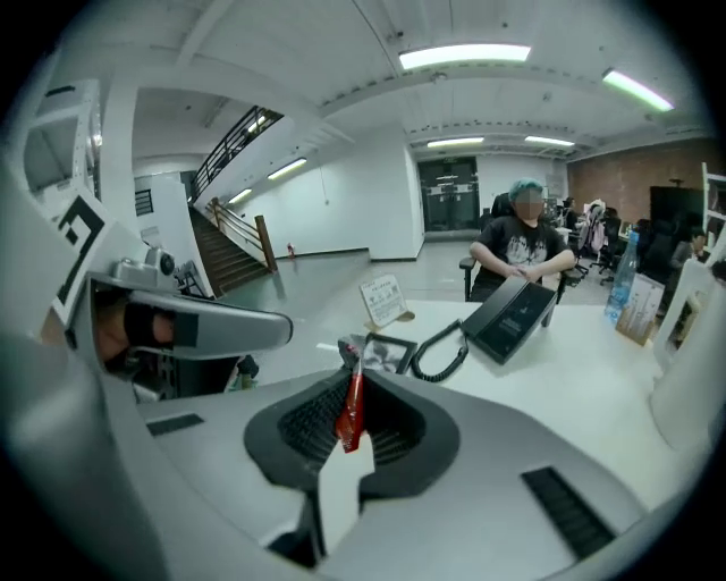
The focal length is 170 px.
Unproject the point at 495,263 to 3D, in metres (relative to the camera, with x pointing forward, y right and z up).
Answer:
(0.813, 0.751, 0.133)

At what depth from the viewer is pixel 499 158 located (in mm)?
3317

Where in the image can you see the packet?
[352, 405]

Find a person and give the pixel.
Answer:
(524,244)

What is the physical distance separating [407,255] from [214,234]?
501.6 centimetres

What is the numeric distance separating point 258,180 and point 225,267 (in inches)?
113.48

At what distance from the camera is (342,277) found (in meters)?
2.929

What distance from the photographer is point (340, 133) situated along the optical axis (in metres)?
2.425

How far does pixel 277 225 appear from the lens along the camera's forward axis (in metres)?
4.633

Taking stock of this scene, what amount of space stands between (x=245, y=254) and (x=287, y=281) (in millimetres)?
1824

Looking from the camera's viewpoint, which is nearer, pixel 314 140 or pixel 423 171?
pixel 314 140

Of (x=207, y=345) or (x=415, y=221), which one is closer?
(x=207, y=345)

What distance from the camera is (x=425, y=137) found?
303.3 cm

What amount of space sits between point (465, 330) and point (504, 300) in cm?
10.8

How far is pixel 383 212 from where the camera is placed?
11.261ft

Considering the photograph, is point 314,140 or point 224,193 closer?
point 314,140

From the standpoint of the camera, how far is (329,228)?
13.377 feet

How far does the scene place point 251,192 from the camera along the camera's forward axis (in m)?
4.504

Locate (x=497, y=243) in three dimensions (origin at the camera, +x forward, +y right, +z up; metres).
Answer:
(0.861, 0.825, 0.268)
